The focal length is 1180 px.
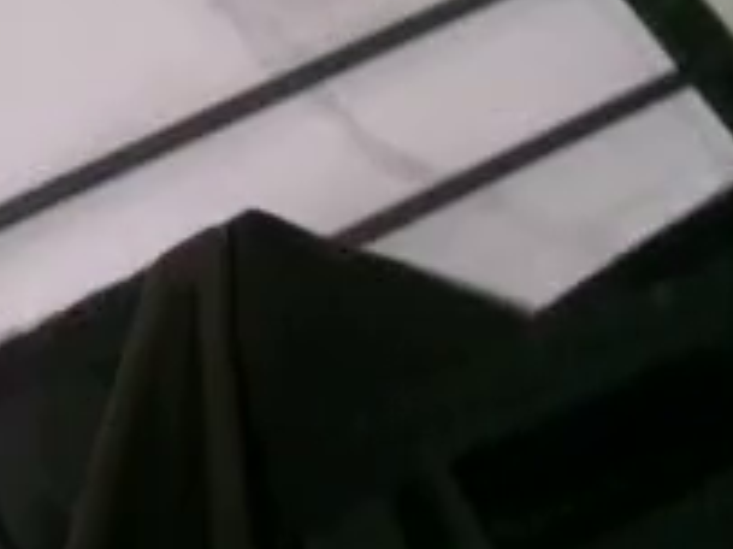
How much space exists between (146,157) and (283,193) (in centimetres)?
11.4

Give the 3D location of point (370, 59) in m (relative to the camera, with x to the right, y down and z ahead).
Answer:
(0.000, -0.179, 1.001)

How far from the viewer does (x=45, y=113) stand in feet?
3.097

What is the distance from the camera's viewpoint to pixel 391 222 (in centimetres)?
93.6

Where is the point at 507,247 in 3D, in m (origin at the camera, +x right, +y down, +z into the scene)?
(0.104, -0.020, 0.945)

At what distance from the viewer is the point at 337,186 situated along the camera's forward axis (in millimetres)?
949

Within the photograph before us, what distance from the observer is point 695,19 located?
1021mm

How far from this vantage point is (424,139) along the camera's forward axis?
38.45 inches

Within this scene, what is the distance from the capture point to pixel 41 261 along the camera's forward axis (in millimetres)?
888

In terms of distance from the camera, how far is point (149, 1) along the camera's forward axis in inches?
39.49

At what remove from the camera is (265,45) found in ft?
3.270

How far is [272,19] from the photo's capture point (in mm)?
1008

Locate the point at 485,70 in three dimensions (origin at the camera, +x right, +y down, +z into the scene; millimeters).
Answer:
(94, -169, 1010)
